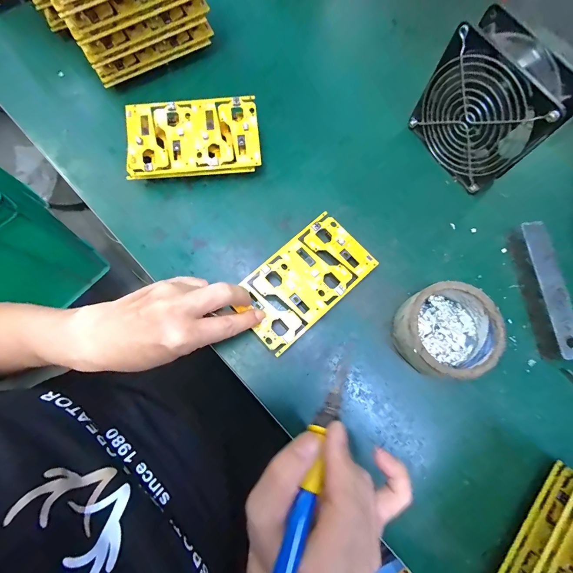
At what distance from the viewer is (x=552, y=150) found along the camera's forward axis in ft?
1.200

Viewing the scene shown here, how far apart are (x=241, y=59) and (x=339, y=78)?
0.426 ft

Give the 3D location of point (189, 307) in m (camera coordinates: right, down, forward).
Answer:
(-0.074, 0.016, 0.231)

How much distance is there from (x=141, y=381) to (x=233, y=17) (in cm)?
48.0

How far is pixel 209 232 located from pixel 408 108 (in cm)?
29.3

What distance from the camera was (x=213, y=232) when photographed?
336 millimetres

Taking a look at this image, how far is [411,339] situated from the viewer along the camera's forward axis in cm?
27.2

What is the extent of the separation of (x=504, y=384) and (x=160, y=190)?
41.9cm

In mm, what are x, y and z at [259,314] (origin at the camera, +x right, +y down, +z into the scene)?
(-26, 26, 285)

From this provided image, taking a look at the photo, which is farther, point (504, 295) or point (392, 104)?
point (392, 104)

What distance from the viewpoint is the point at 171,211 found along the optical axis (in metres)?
0.343

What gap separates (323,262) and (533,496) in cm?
28.0

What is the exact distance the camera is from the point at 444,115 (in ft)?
1.041

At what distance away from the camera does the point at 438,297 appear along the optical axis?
31.4 centimetres

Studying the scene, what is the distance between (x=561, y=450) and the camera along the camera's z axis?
0.286 m

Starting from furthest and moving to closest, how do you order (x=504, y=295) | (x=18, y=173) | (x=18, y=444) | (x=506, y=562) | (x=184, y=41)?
(x=18, y=173) > (x=184, y=41) > (x=504, y=295) > (x=506, y=562) > (x=18, y=444)

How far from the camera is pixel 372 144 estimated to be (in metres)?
0.370

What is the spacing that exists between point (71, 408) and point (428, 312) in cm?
34.8

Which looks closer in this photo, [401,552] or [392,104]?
[401,552]

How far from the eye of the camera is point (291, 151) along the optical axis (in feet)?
1.191

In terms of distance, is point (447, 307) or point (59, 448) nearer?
point (59, 448)

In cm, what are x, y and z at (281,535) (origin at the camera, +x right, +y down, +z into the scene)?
(-0.3, 15.2, 18.4)

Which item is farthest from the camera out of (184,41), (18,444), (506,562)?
(184,41)
